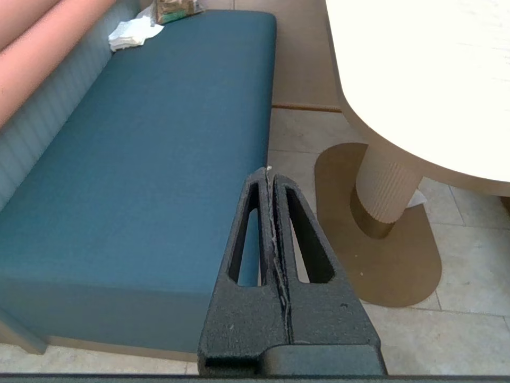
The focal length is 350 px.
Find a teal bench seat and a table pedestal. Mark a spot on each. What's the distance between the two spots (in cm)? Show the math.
Teal bench seat: pixel (94, 259), depth ≈ 58.0 cm
Table pedestal: pixel (377, 232), depth ≈ 116.0 cm
Offset across the image ≈ 70.8 cm
Depth offset = 116.0 − 58.0 = 58.0 cm
Total distance = √(offset across the image² + depth offset²) = √(70.8² + 58.0²) = 91.5 cm
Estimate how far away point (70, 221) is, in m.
0.636
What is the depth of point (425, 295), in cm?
107.8
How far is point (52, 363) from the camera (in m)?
0.892
